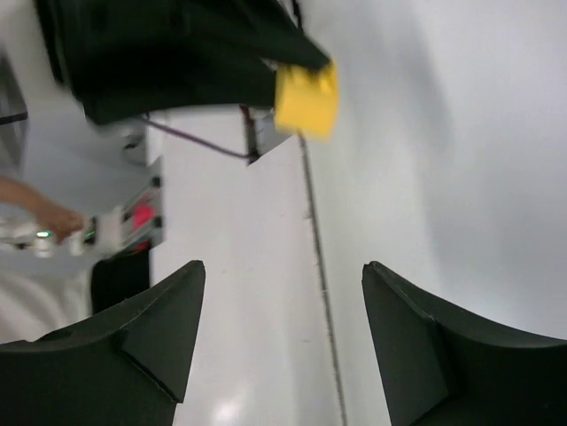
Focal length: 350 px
the yellow lego at 306,95 est. width = 3.5 centimeters
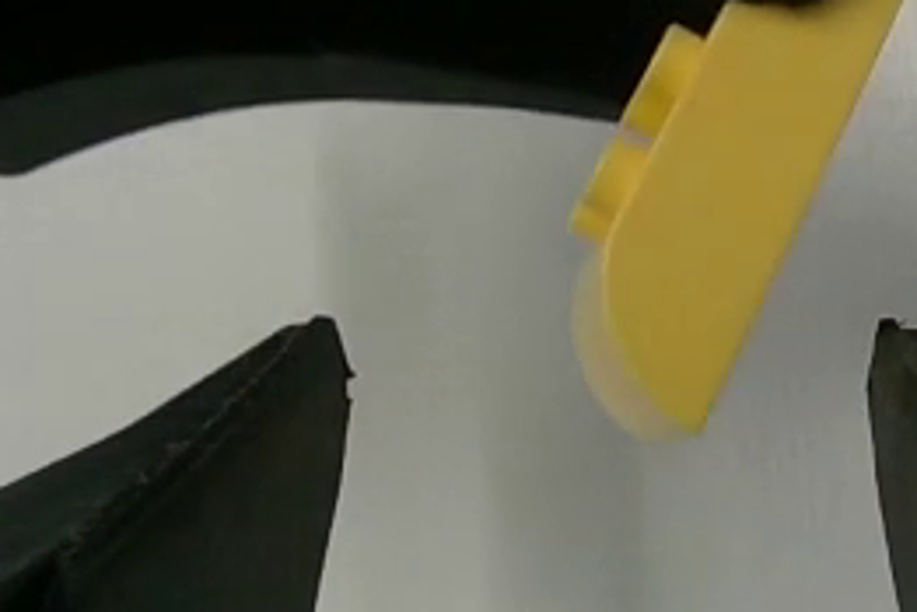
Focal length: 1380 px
the long yellow lego at 694,208 est. width = 2.4 centimeters
